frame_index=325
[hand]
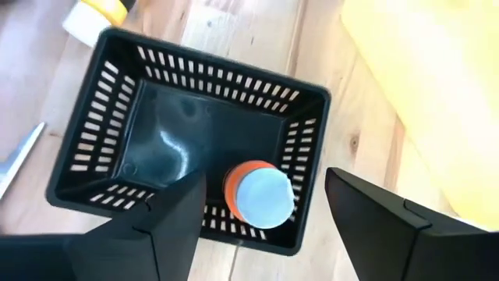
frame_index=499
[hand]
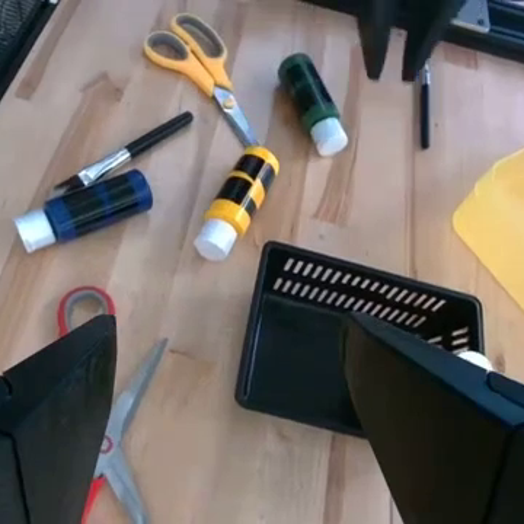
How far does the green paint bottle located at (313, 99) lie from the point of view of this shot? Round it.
42 centimeters

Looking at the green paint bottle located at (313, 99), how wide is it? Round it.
3 centimeters

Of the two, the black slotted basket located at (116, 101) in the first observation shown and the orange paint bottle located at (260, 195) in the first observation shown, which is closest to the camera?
The orange paint bottle

